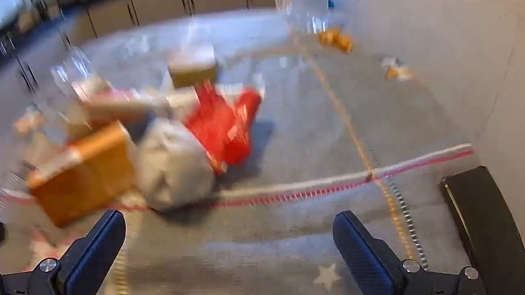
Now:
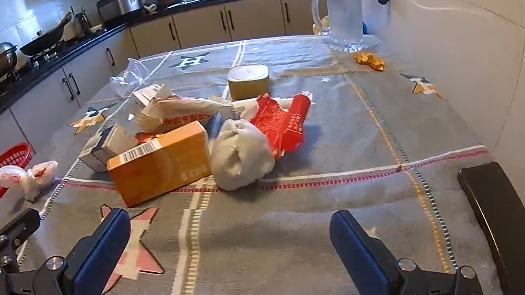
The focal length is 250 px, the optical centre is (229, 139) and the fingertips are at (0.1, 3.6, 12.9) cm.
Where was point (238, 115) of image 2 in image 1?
[175, 114]
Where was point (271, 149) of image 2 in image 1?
[209, 158]
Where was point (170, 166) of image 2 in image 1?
[93, 181]
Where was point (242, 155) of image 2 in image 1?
[171, 173]
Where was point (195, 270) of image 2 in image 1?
out of view
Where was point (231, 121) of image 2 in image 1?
[160, 127]
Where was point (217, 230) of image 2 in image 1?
[146, 261]
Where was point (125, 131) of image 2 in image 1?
[49, 140]
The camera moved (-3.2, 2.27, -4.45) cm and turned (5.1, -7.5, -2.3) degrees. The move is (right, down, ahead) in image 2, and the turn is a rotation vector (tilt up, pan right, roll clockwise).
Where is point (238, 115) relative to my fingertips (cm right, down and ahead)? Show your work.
In image 1: (175, 114)
Lens distortion: small
Without the rotation = (175, 114) rotated by (-5.1, 7.5, 2.3) degrees = (209, 135)
Parallax in x = 209 − 238 = -29 px
Pixels from centre = 209 − 229 = -20 px
Depth = (focal length × move right − pixels from centre × move ahead) / parallax = (250 × (-3.2) − (-20) × (-4.45)) / (-29) = (-800 − 89) / (-29) = -889 / (-29) = 30.7 cm
Right of the camera = (x − centre x) × depth / focal length = (238 − 229) × 30.7 / 250 = 1.1 cm
Down from the camera = (y − centre y) × depth / focal length = (115 − 139) × 30.7 / 250 = -2.9 cm
Offset = (right, down, depth) − fingertips = (1.1, -2.9, 30.7) − (0.1, 3.6, 12.9) = (1.0, -6.5, 17.8) cm
Would the fingertips close on that exact spot? no
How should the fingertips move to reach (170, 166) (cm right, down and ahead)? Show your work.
In image 1: (93, 181)
Lens distortion: too large to triangulate
Estimated depth ≈ 23.9 cm
Right of the camera ≈ -5.8 cm
Down from the camera ≈ 2.6 cm
Offset = (right, down, depth) − fingertips = (-5.8, 2.6, 23.9) − (0.1, 3.6, 12.9) = (-5.9, -1.0, 11.0) cm
Would the fingertips close on that exact spot? no
